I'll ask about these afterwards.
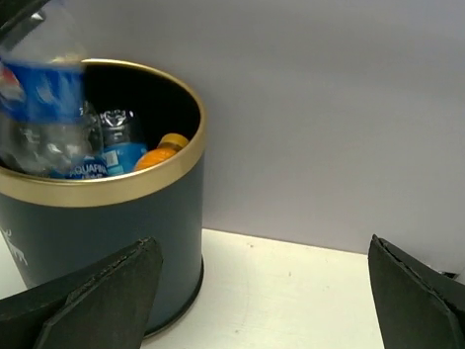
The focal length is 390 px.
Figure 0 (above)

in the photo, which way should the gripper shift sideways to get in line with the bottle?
left

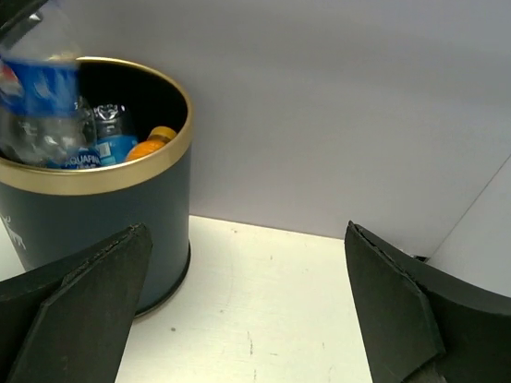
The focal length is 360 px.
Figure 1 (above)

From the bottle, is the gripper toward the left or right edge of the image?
right

